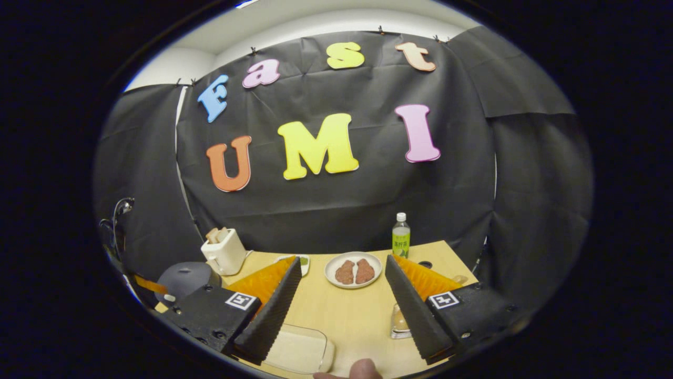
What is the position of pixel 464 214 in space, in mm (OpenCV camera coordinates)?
(649, 126, 681)

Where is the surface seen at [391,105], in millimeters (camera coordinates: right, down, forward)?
(250, -463, 656)

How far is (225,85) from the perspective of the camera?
0.633 m

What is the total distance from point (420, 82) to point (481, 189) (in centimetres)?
69.9

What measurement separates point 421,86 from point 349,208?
79.1cm

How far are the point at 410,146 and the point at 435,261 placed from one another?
54.2 centimetres

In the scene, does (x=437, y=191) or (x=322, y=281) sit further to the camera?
(x=437, y=191)

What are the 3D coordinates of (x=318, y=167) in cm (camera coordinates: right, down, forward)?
(-8.8, -12.7, 73.8)

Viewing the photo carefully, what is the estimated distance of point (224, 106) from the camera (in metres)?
0.663

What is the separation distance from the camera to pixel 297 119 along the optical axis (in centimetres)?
71.1

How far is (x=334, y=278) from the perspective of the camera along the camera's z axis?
1.660 feet

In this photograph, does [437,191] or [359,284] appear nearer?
[359,284]

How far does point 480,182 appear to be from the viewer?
2.070ft

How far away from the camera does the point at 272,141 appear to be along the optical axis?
72.8 cm

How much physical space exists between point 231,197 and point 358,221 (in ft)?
2.202

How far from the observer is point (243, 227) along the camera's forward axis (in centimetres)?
79.5

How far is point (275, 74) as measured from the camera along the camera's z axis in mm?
647

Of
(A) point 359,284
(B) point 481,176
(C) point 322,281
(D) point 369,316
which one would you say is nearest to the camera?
(D) point 369,316

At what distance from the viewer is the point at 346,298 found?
1.347ft

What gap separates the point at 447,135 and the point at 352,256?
74.9cm

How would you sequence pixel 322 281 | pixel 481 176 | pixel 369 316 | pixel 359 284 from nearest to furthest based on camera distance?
pixel 369 316, pixel 359 284, pixel 322 281, pixel 481 176

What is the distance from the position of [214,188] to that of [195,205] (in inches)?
8.97

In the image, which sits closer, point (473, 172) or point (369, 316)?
point (369, 316)
